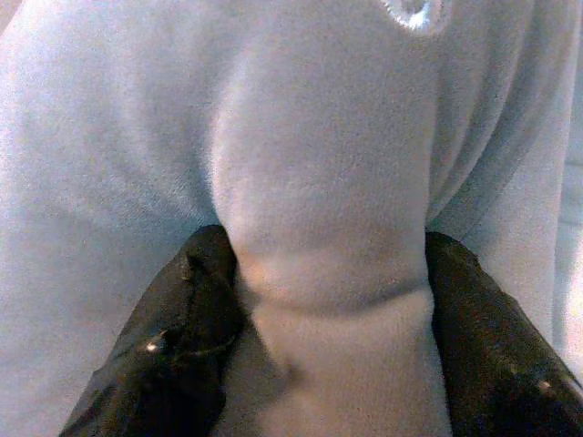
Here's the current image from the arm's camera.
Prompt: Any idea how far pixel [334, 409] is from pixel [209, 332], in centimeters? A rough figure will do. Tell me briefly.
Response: From pixel [334, 409] to pixel [209, 332] it is 3cm.

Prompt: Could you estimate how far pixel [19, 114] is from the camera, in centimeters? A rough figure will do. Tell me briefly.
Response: In this image, the depth of pixel [19, 114] is roughly 8cm.

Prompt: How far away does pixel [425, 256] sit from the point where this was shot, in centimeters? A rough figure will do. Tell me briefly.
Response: The distance from the camera to pixel [425, 256] is 8cm.

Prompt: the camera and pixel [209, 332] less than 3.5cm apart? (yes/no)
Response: no

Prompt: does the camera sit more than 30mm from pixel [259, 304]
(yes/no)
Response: yes

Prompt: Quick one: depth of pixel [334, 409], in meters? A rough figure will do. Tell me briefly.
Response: Measured from the camera, pixel [334, 409] is 0.07m away.

